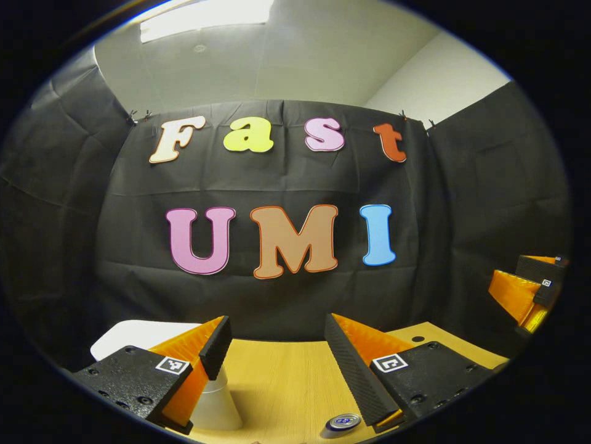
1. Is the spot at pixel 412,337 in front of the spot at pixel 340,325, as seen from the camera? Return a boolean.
False
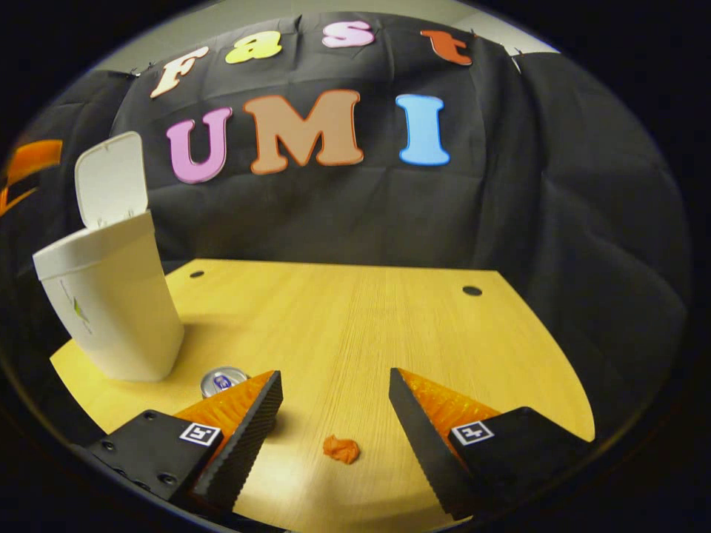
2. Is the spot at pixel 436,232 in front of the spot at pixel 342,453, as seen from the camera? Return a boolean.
False
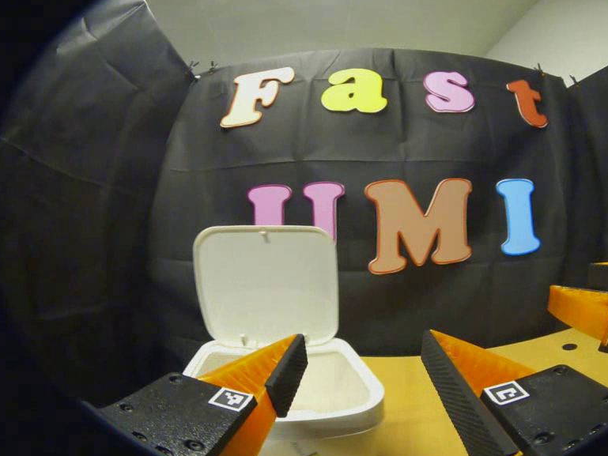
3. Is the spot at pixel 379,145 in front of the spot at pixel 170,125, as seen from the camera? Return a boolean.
True
